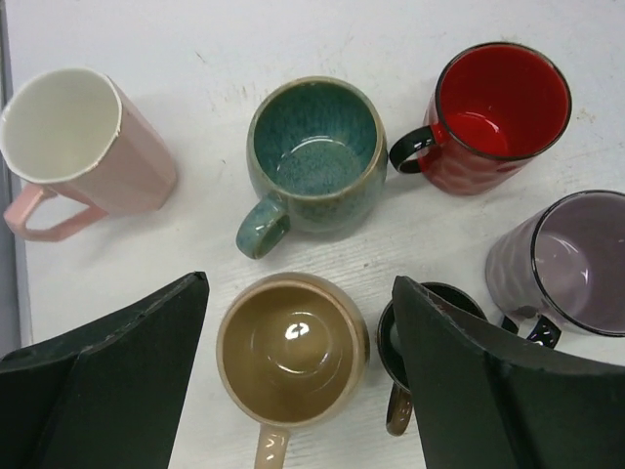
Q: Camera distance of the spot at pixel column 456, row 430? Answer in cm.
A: The camera is separated from the spot at pixel column 456, row 430 by 8.4 cm.
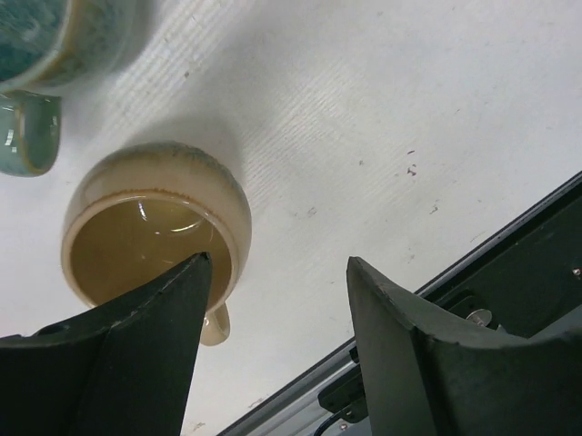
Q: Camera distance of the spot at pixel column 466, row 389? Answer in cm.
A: The camera is separated from the spot at pixel column 466, row 389 by 5.3 cm.
